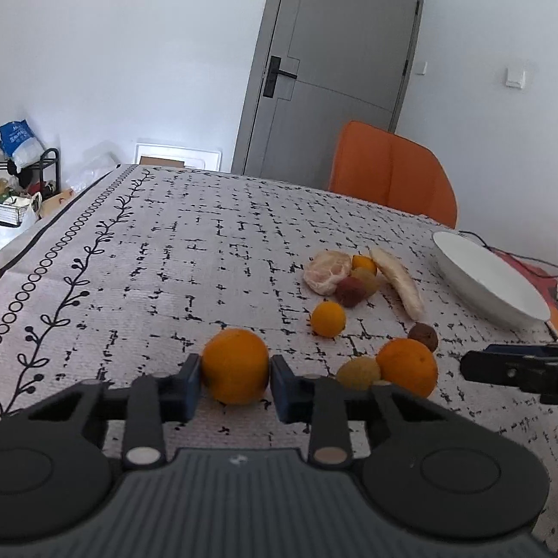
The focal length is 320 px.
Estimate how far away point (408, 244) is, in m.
0.399
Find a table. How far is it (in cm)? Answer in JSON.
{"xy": [164, 266], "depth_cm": 24.3}
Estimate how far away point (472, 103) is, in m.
0.918
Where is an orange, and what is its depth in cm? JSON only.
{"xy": [235, 365], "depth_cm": 13.3}
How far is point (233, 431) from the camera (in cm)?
14.3
